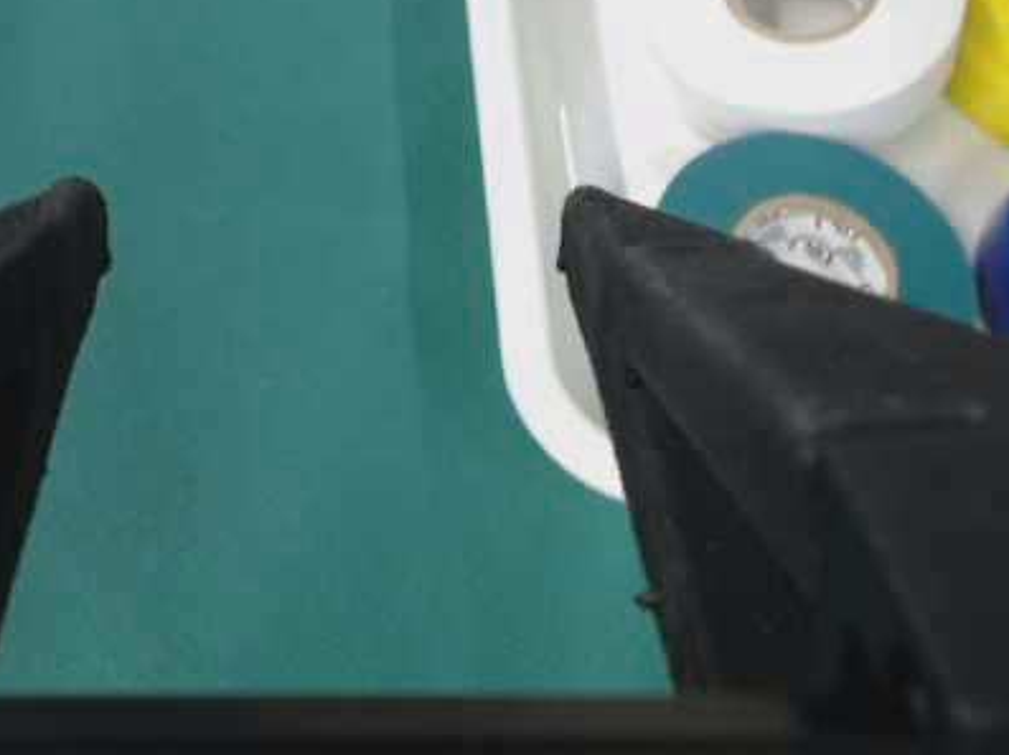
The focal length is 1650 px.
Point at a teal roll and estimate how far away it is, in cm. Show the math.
Pixel: (819, 202)
Endpoints: (695, 160), (967, 258)
Apparent span = √((967 - 695)² + (258 - 160)²) = 289 px
Real span ≈ 6.3 cm
Depth = focal length · real span / apparent span = 1650 · 6.3 / 289 = 36.0 cm
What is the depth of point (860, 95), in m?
0.375
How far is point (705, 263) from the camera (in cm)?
12.4
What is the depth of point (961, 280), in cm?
36.1
